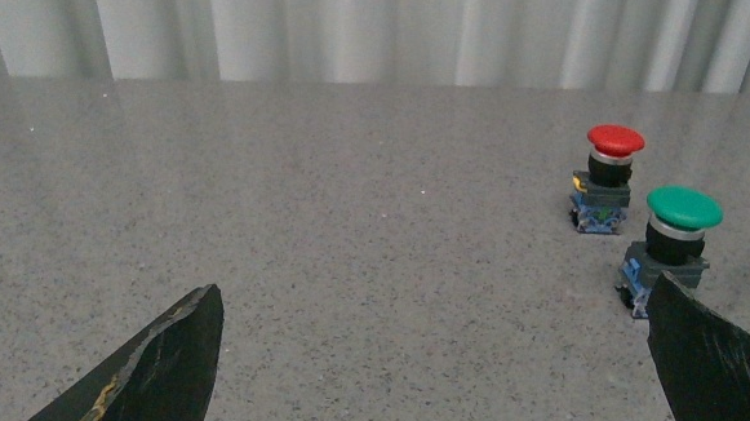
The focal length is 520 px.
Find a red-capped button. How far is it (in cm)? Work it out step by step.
Pixel: (616, 141)
Edge pixels: (587, 136), (643, 145)
Size in the image = sqrt((643 - 587)**2 + (145 - 136)**2) = 57 px
Real size ~ 3.7 cm
Depth = focal length * real size / size in the image = 520 * 3.7 / 57 = 33.8 cm
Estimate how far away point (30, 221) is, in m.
0.396
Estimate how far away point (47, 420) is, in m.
0.064
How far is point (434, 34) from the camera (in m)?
0.672
